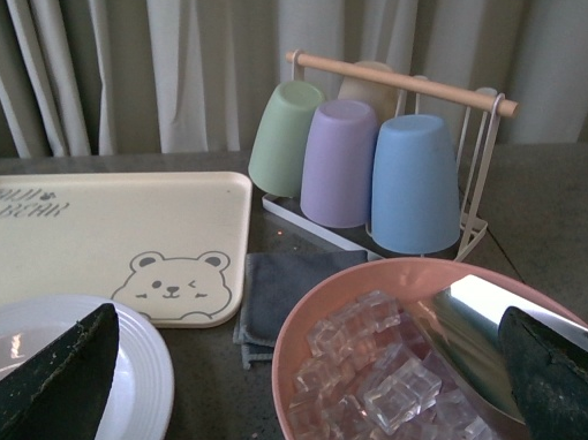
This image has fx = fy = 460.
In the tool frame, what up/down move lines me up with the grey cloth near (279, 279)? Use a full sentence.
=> The up/down offset of the grey cloth near (279, 279) from the tool axis, in the tool frame, is 19.8 centimeters down.
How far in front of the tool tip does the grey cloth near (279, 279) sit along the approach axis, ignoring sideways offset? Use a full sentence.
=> Moving straight along its axis, the tool tip reaches the level of the grey cloth near (279, 279) after 26.8 centimeters.
